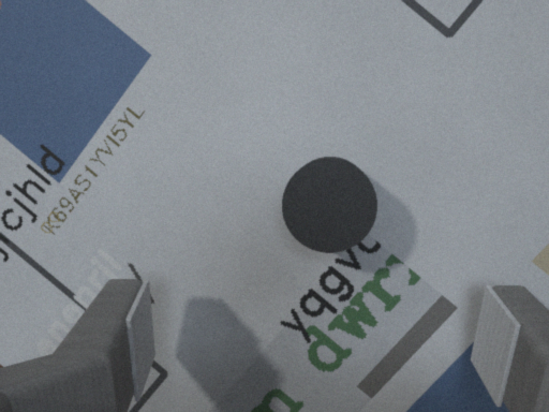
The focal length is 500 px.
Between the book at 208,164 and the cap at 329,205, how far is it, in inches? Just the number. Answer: 1.3
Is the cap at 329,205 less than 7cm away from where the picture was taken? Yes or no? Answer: no
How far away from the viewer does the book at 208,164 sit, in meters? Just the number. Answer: 0.116
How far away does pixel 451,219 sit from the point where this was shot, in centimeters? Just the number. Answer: 11.1
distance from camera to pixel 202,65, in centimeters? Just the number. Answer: 11.4
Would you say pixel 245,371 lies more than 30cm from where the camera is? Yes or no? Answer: no
